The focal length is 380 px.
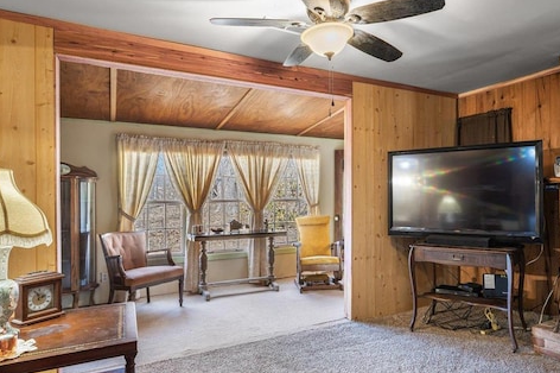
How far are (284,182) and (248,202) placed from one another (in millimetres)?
714

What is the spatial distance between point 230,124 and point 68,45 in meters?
2.72

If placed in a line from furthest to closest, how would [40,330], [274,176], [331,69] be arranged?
1. [274,176]
2. [331,69]
3. [40,330]

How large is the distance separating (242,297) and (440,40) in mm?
3701

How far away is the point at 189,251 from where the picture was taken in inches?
207

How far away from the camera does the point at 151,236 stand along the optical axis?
5308mm

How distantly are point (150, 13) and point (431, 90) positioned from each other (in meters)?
2.96

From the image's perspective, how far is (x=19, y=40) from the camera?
258 cm

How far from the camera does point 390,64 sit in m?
3.32

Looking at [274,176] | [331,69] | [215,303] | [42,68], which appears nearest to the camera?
[42,68]

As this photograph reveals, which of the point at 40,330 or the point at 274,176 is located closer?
the point at 40,330

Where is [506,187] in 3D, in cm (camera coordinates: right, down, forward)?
(187, 1, 296)

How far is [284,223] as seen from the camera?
6081 millimetres

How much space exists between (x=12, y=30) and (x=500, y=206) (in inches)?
146

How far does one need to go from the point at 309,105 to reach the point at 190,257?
257cm

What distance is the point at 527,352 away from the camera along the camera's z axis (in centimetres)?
267

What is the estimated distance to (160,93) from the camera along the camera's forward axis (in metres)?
4.22

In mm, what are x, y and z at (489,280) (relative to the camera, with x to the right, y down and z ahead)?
(1843, 831, 3164)

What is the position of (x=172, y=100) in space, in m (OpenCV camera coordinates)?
(-1.20, -0.97, 4.42)

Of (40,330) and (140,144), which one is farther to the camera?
(140,144)

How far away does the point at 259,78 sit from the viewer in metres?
3.32

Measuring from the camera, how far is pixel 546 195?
11.1 feet

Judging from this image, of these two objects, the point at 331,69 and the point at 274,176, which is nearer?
the point at 331,69
